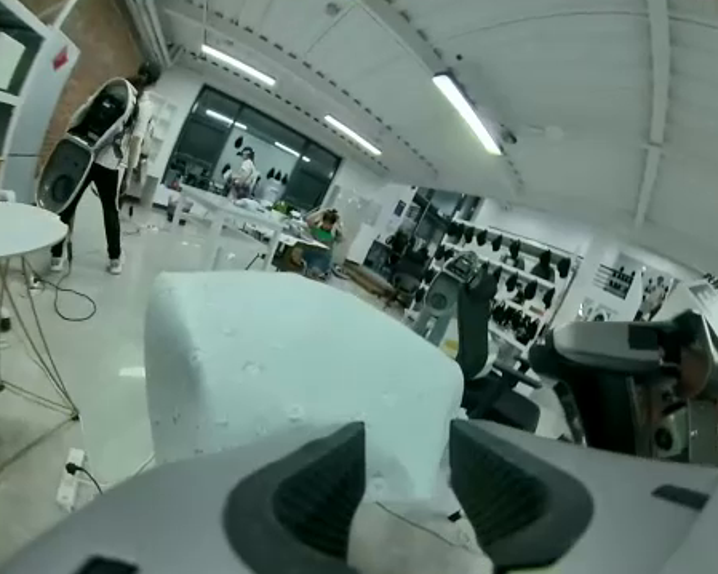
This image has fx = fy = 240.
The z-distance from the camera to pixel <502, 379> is 0.9 m.
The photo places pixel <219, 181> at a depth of 4.8 m.
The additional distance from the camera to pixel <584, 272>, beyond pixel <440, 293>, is 0.3 m.
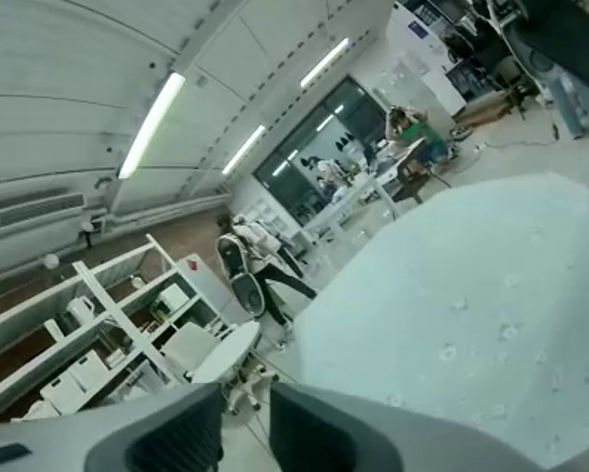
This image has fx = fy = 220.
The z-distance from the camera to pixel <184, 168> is 3.8 m.
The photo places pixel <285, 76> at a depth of 3.6 m.
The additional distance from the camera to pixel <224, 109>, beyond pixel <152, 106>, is 1.7 m.
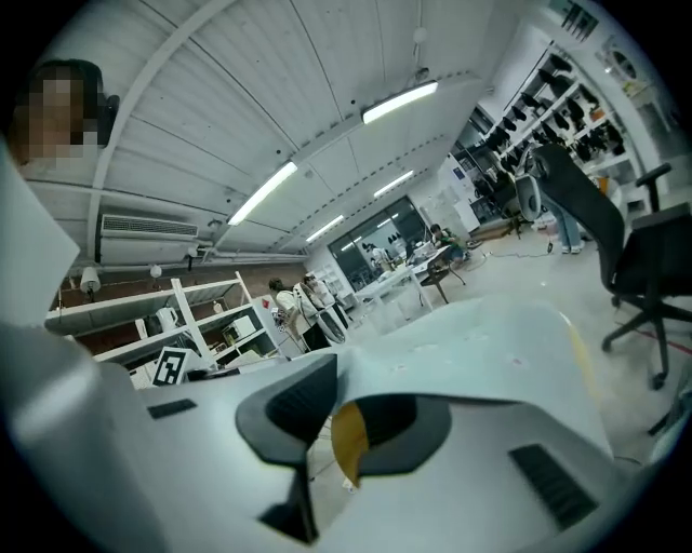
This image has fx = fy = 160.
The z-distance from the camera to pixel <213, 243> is 2.4 m.
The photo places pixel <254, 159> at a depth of 1.7 m.
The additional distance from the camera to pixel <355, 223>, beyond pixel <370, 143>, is 2.5 m.
